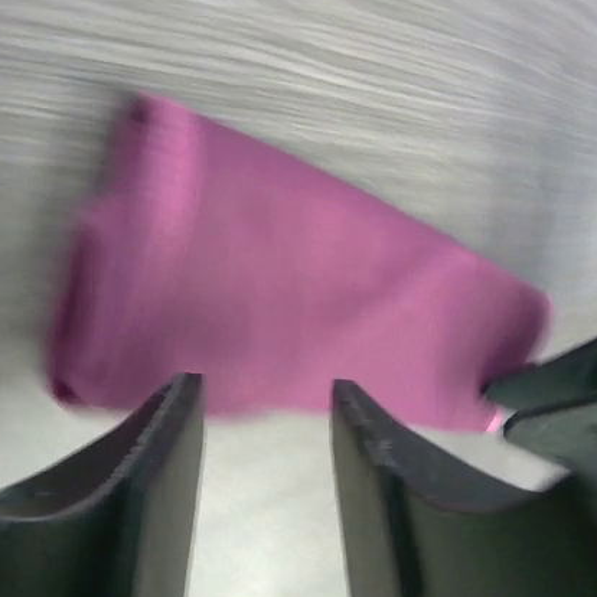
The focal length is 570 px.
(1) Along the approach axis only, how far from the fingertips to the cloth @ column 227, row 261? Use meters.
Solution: 0.043 m
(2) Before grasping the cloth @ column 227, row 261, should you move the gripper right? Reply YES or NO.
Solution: NO
